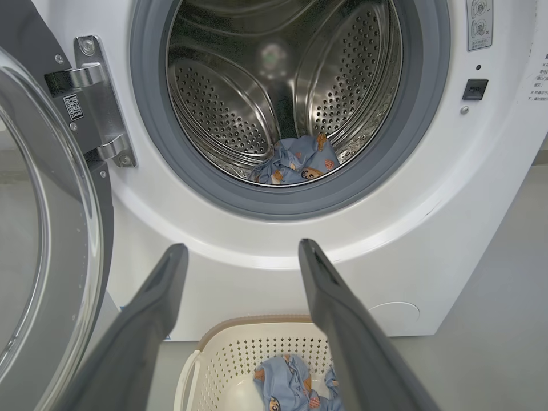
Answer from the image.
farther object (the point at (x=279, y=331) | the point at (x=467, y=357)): the point at (x=467, y=357)
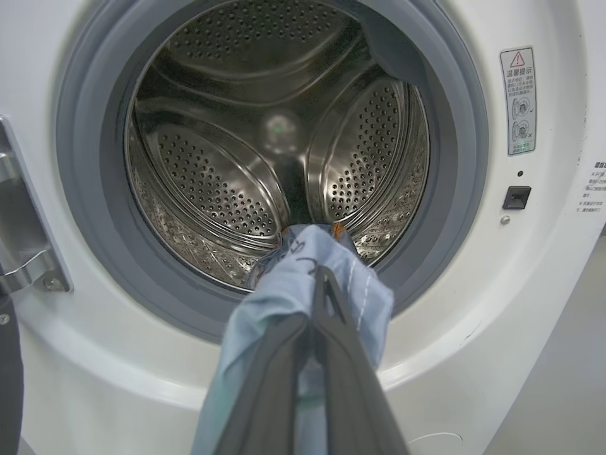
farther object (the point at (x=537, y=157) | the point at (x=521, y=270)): the point at (x=521, y=270)
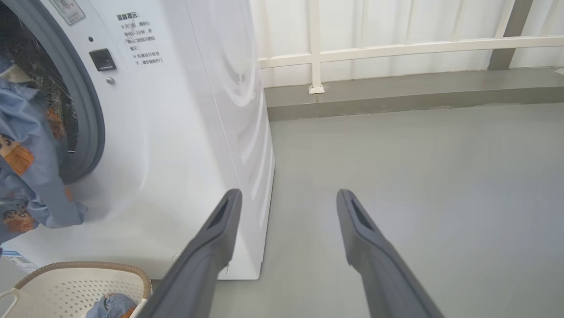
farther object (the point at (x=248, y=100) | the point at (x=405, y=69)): the point at (x=405, y=69)
